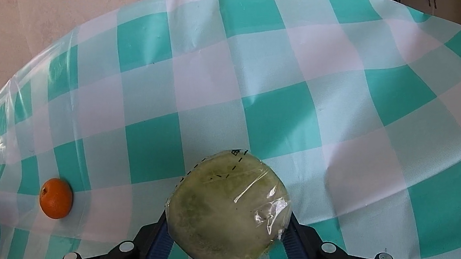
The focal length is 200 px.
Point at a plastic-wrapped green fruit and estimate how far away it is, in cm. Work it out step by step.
Position in the image: (226, 213)
Edge pixels: (190, 172), (267, 249)
Size in the image = sqrt((267 - 190)^2 + (249 - 172)^2) = 109 px
Real size: about 5.3 cm
Depth = focal length * real size / size in the image = 200 * 5.3 / 109 = 9.7 cm
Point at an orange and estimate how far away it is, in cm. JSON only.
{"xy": [55, 198], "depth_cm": 15.1}
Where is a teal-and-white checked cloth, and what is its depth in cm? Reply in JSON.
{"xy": [363, 97], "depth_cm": 13.6}
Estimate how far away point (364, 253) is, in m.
0.109
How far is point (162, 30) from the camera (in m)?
0.168
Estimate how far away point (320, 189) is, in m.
0.144
